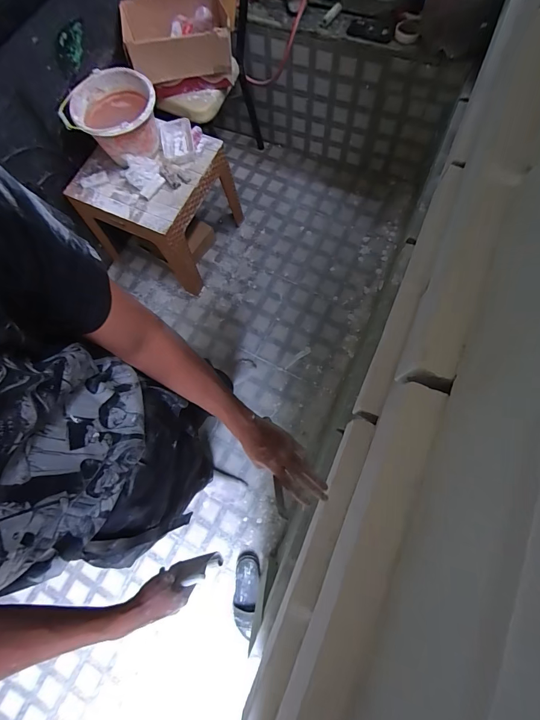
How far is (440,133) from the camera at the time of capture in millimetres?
1457

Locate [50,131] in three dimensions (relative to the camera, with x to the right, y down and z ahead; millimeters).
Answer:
(-758, -790, 1152)

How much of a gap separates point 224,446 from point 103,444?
107.6 centimetres

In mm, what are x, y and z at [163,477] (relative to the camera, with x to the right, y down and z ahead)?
(-162, 179, 514)

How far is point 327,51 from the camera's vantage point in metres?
1.330

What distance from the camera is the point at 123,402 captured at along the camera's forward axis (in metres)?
0.432

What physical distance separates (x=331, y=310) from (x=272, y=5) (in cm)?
121.7

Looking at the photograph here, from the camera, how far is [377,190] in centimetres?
184.2

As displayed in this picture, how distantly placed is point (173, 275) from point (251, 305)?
1.326 ft

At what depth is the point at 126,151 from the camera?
1.152 meters

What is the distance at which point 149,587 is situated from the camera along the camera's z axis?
53.6cm

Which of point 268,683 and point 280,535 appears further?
point 280,535

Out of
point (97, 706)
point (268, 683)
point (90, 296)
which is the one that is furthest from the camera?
point (97, 706)

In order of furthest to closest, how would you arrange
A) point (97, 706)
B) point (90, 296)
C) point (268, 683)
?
point (97, 706)
point (268, 683)
point (90, 296)

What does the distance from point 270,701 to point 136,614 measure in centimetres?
22.8

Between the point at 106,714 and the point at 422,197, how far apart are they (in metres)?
2.094

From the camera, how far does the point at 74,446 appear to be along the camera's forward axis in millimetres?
372

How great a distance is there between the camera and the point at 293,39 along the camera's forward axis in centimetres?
133.9

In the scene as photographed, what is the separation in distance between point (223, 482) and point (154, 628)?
554 millimetres

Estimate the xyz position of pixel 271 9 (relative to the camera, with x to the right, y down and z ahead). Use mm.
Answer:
(6, -1371, 1314)

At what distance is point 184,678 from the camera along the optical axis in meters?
1.220

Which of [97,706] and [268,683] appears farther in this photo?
[97,706]
